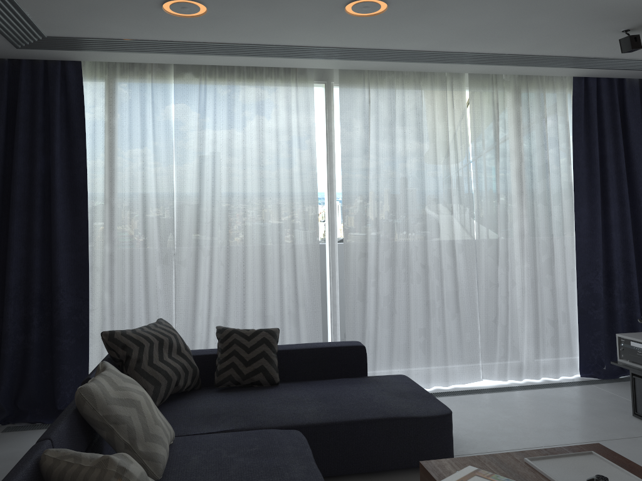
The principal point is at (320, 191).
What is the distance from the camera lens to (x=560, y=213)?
4713 millimetres

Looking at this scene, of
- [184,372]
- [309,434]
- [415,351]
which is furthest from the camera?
[415,351]

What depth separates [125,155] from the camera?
419 cm

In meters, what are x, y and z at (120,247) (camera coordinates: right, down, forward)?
(-1.49, 0.42, 4.12)

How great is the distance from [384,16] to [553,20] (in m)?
1.08

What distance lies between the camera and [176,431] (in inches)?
107

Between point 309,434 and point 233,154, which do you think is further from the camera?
point 233,154

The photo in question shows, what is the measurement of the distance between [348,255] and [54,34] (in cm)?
256

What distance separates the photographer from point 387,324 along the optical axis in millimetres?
4367

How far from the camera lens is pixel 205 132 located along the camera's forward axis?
424cm

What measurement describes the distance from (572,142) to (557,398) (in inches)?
82.8

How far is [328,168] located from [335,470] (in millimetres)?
2345

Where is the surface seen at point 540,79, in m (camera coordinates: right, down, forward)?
(1.89, -0.96, 4.77)

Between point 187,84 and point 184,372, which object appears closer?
point 184,372

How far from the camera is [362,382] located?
346cm

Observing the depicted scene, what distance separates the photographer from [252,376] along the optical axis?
3.36m

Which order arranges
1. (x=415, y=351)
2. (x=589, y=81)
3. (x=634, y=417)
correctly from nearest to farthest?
(x=634, y=417), (x=415, y=351), (x=589, y=81)

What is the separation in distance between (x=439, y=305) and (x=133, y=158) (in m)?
2.65

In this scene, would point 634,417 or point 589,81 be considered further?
point 589,81

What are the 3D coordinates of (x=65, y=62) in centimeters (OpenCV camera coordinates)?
(-187, -95, 406)

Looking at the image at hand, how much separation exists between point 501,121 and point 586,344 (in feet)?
6.57

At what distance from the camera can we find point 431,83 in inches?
180

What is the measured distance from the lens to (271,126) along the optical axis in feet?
14.5
